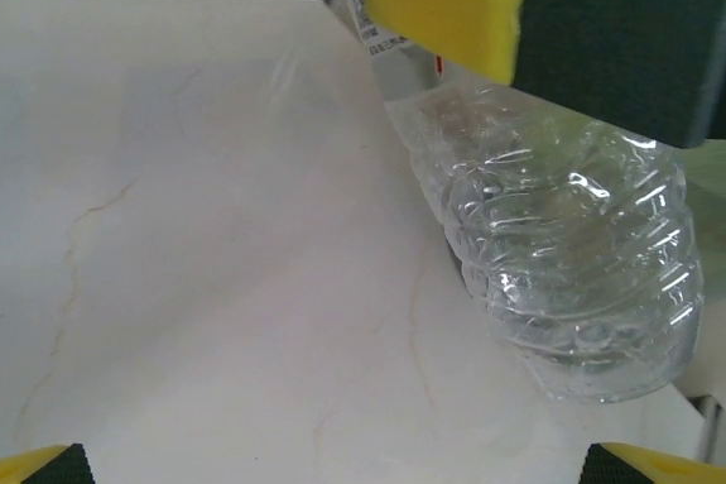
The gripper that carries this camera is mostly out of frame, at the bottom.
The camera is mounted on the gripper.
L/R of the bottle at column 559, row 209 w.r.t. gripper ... right
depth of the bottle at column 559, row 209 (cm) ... 13
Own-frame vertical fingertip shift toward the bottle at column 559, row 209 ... up
